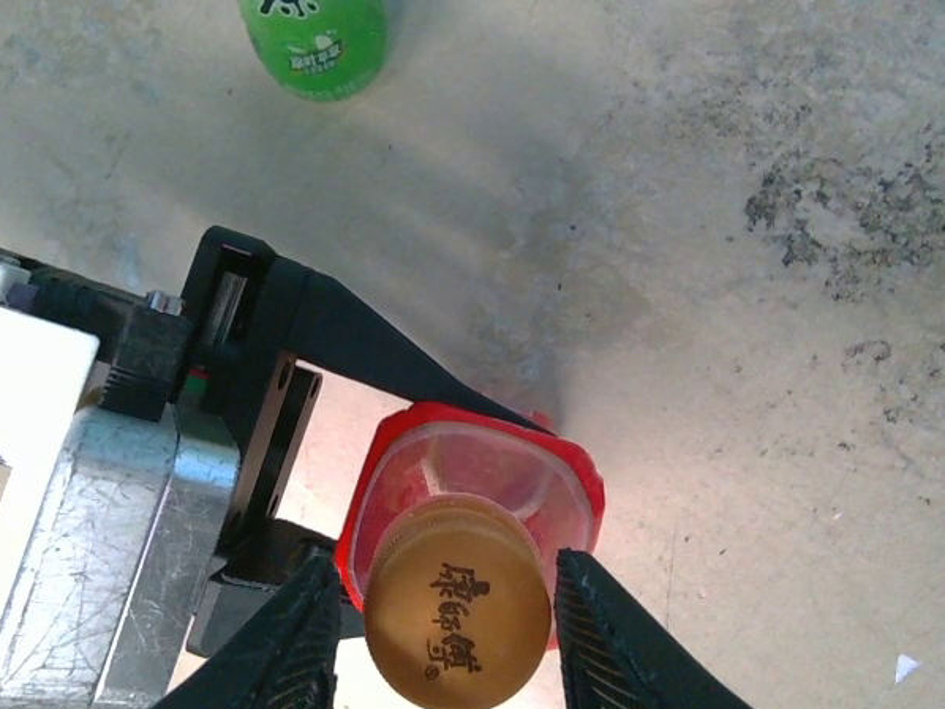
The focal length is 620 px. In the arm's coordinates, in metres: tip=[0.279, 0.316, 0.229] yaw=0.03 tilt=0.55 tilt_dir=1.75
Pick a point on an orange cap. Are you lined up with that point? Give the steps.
Orange cap: at (457, 624)
Going straight down, the gripper lands at: (449, 586)
Gap right in the image ≈ 0.002 m
Gap up in the image ≈ -0.006 m
Image right, in the arm's axes = (cos(yaw), sin(yaw)) = (cos(0.03), sin(0.03)) = (1.000, 0.030)
Image up, in the arm's axes = (-sin(yaw), cos(yaw)) = (-0.030, 1.000)
Move = gap right · image right + gap up · image up = 0.002 · (1.000, 0.030) + (-0.006) · (-0.030, 1.000) = (0.002, -0.006) m
Goal = tip + move = (0.279, 0.316) + (0.002, -0.006) = (0.281, 0.310) m
Distance to move = √(0.002² + (-0.006)²) = 0.006 m
Lined up (within 0.02 m)? 0.006 < 0.02, so yes
